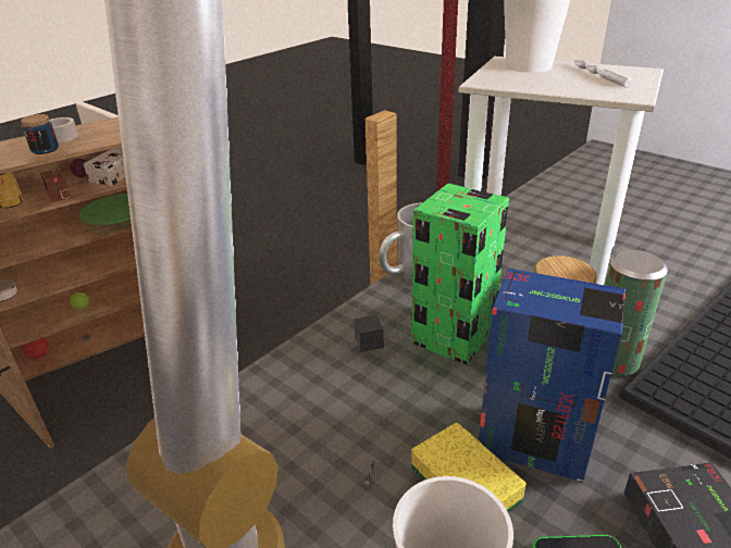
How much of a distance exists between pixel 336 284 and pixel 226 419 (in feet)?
6.732

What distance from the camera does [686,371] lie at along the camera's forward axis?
63.4 cm

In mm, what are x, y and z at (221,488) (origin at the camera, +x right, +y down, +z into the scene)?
(-90, 134, 372)

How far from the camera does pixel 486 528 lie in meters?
0.417

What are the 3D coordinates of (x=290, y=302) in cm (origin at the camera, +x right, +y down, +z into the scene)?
(-29.0, 11.2, 232.7)

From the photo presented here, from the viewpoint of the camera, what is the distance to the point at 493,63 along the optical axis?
80.2cm

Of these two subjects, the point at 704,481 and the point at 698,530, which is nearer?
the point at 698,530

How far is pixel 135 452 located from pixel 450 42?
217.6 centimetres

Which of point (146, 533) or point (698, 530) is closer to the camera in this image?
point (698, 530)

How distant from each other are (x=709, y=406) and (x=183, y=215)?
0.543m

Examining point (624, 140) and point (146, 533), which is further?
point (624, 140)

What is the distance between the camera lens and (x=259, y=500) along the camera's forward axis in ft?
1.351

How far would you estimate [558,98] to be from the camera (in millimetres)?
677

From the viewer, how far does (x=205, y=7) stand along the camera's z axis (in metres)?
0.269

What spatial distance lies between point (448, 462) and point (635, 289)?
0.822 ft

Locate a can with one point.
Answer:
[639,303]

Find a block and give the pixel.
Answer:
(369, 333)

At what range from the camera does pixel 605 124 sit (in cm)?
120.9

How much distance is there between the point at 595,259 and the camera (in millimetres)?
763

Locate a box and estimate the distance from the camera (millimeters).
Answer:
[456,270], 620 millimeters
